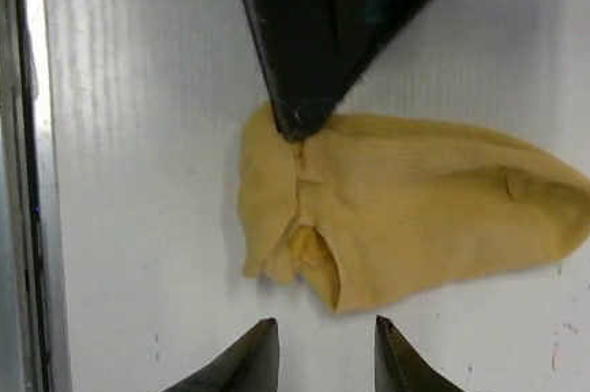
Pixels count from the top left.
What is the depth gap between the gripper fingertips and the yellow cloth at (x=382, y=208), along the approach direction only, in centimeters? Looks like 8 centimeters.
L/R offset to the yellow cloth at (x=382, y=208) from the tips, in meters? Approximately 0.02 meters to the right.
